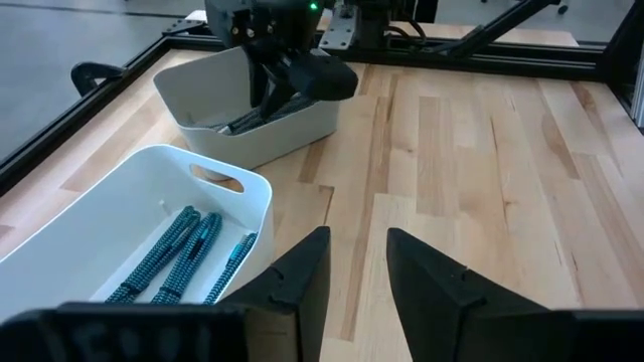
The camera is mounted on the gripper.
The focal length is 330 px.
[request] Nudging the gray bin at <204, 85> so it sits further from the image's vertical centre line means moving it which way, left or right?
(a) right
(b) left
[reply] b
[request] To slide the gray bin at <204, 85> to the horizontal centre of the photo, which way should it move, right or left?
(a) left
(b) right
[reply] b
[request] Measured horizontally, which side edge of the photo is a shorter distance from the white bin at <76, 259>: left or right?
(a) right
(b) left
[reply] b
